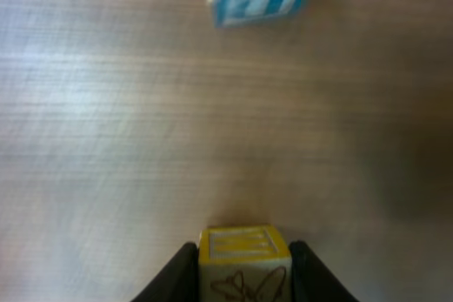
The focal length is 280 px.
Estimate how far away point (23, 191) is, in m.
0.109
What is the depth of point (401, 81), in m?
0.107
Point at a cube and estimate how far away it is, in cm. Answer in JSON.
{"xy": [243, 252], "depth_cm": 8.6}
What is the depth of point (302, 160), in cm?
11.1
